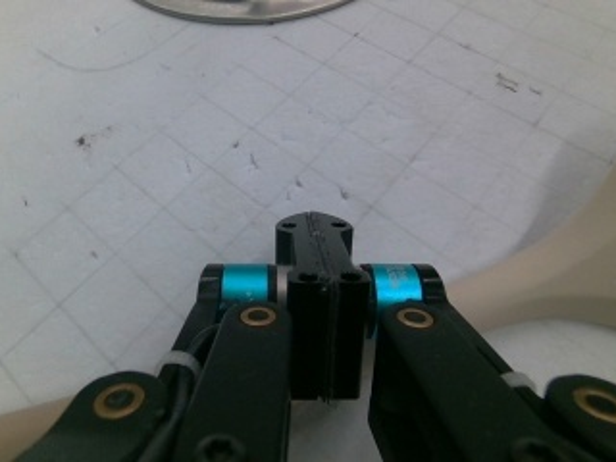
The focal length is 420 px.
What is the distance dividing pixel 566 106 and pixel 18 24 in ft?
0.694

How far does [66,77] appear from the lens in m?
0.149

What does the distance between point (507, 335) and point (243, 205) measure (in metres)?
0.076

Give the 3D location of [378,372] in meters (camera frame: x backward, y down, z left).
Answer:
(-0.072, 0.024, -0.012)

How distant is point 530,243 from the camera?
0.398ft

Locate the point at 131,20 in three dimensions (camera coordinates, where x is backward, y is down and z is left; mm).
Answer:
(-164, -86, 72)

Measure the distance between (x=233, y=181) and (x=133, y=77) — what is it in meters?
0.062

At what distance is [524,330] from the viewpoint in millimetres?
97

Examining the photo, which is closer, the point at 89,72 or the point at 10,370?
the point at 10,370

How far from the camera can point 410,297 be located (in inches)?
3.15

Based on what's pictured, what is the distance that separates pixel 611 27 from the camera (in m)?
0.163

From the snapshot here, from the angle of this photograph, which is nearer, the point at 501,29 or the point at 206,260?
the point at 206,260

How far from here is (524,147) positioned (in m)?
0.137

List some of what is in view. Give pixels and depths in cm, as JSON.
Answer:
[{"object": "beige handle", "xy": [574, 280], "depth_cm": 9.8}]

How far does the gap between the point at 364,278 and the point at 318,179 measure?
0.196 ft

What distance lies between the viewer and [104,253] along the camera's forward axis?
0.380ft

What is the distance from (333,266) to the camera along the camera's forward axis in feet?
0.257

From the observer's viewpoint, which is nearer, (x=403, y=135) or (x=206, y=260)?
(x=206, y=260)
